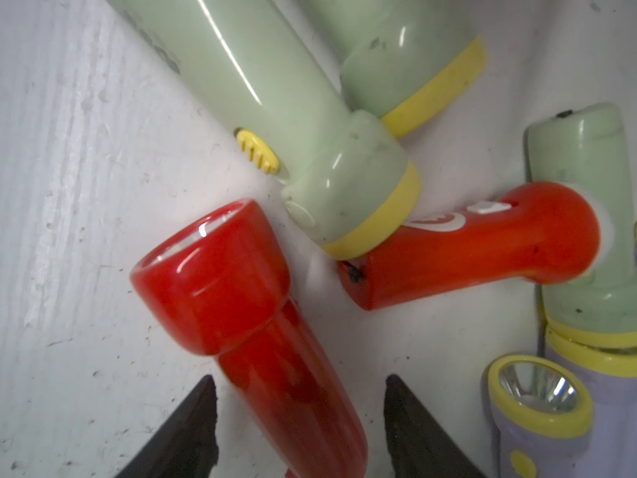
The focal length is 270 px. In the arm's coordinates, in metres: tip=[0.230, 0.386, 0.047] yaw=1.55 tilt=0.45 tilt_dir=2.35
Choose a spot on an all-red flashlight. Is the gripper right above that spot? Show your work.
All-red flashlight: at (212, 281)
Spot straight below the gripper: (303, 389)
Offset right in the image ≈ -0.030 m
Offset up in the image ≈ 0.041 m
Image right, in the arm's axes = (cos(yaw), sin(yaw)) = (cos(1.55), sin(1.55)) = (0.021, 1.000)
Image up, in the arm's axes = (-sin(yaw), cos(yaw)) = (-1.000, 0.021)
Move = offset right × image right + offset up × image up = -0.030 × (0.021, 1.000) + 0.041 × (-1.000, 0.021) = (-0.042, -0.029) m
Goal = tip + move = (0.230, 0.386) + (-0.042, -0.029) = (0.188, 0.357) m
Distance to move = √((-0.042)² + (-0.029)²) = 0.051 m
Lined up (within 0.02 m)? 0.051 ≥ 0.02, so no
